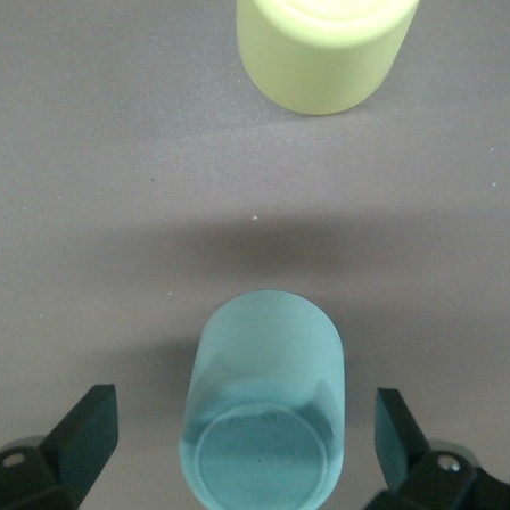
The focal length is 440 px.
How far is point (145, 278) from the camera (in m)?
0.221
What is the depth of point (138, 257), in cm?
22.0
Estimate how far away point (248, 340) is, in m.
0.176
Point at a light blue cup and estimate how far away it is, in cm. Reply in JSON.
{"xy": [262, 442], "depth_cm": 14.1}
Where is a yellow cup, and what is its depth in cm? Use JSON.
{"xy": [320, 26], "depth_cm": 12.7}
